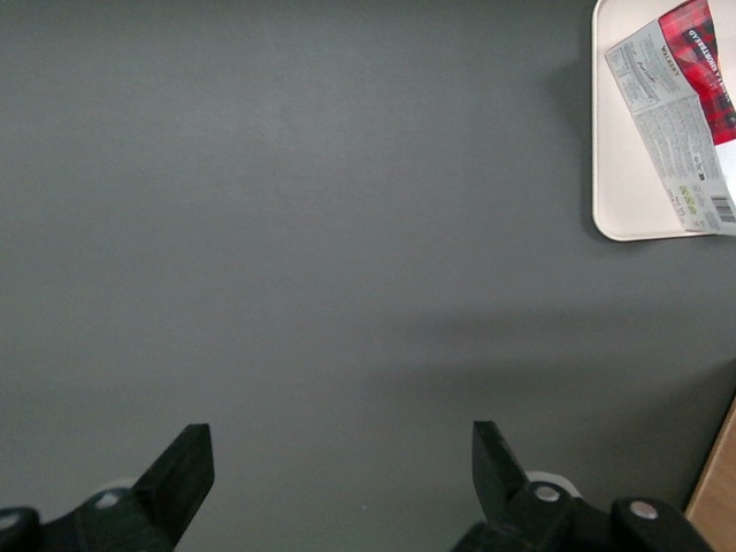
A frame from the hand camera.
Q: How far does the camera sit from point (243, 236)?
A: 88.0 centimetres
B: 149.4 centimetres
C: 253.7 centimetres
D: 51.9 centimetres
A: D: 51.9 centimetres
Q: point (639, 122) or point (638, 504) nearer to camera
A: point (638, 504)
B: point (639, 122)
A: A: point (638, 504)
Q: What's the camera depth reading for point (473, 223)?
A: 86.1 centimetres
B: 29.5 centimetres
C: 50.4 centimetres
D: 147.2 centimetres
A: C: 50.4 centimetres
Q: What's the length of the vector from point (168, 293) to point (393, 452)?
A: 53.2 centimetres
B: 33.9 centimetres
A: B: 33.9 centimetres
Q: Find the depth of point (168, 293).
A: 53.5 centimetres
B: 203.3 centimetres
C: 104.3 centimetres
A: A: 53.5 centimetres
